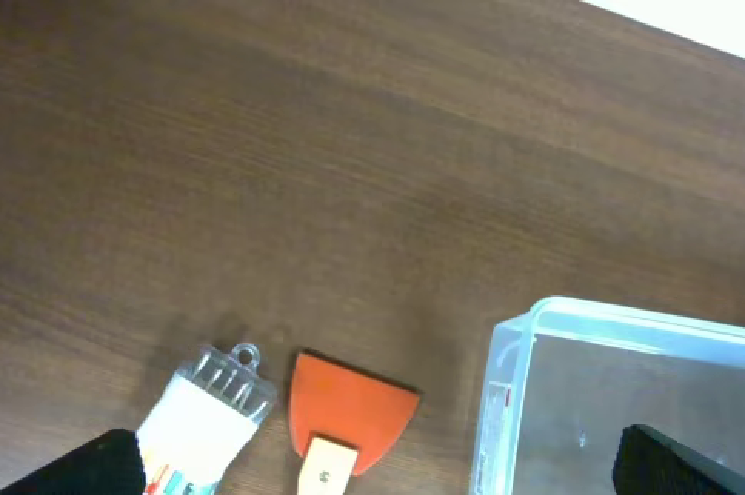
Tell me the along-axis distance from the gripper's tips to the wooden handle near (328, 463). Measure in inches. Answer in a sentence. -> The gripper's remaining advance to be level with the wooden handle near (328, 463) is 7.5 in.
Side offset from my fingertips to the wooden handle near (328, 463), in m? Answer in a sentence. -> The TCP must translate sideways to align with the wooden handle near (328, 463), by 0.039 m left.
